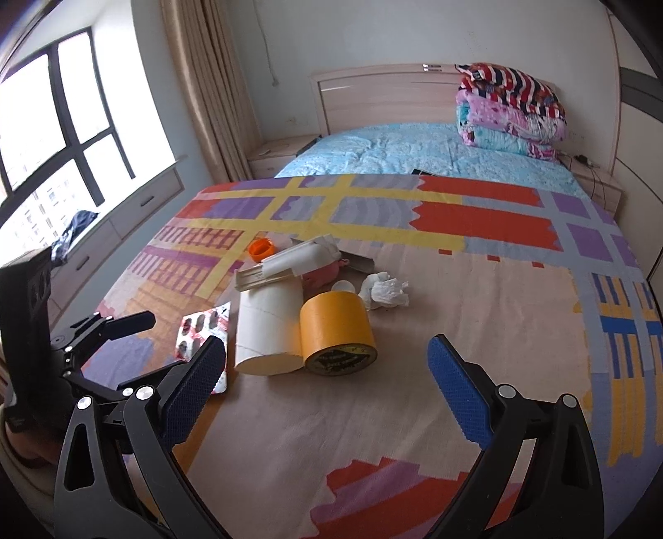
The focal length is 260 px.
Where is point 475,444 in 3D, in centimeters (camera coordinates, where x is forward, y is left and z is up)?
(11.2, -9.0, -10.8)

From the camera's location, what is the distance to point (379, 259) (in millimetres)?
242

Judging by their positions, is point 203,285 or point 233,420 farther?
point 203,285

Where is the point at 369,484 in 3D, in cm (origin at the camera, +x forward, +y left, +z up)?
(11.2, -2.3, -12.8)

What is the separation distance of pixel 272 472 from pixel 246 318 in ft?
0.38

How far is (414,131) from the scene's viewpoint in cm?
139.8

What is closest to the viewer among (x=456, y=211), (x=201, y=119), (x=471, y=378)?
(x=471, y=378)

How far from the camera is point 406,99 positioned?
4.635ft

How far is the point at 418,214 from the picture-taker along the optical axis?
0.28 m

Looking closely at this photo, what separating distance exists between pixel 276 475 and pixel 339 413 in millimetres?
63

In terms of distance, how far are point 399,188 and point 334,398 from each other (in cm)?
27.5

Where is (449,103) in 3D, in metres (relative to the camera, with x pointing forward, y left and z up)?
(1.312, -0.802, 1.139)

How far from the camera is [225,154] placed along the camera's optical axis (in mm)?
1561

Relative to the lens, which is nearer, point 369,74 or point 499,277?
point 499,277

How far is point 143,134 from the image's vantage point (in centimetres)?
129.1

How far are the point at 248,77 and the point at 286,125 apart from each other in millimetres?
592

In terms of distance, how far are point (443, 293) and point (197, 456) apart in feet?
0.79

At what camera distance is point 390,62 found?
1259mm

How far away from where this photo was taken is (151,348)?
8.64 inches

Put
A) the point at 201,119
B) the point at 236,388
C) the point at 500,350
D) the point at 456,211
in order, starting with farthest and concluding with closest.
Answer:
the point at 201,119 → the point at 456,211 → the point at 236,388 → the point at 500,350

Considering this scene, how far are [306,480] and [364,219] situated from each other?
0.26 metres

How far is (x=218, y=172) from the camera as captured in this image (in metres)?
1.58

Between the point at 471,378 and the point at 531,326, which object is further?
the point at 531,326
